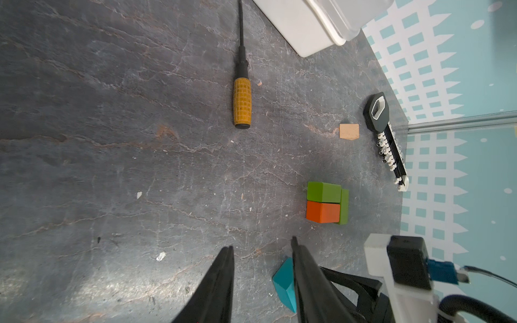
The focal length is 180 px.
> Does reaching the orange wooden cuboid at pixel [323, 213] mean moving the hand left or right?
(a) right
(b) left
a
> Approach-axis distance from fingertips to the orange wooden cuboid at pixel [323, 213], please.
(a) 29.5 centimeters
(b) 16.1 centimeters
b
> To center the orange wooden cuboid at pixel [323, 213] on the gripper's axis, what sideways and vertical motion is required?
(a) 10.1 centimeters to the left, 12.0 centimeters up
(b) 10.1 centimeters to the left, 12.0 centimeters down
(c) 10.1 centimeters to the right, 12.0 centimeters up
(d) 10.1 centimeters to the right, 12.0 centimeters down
d
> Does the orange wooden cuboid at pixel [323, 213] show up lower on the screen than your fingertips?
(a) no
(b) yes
a
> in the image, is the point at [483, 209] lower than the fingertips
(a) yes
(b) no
b
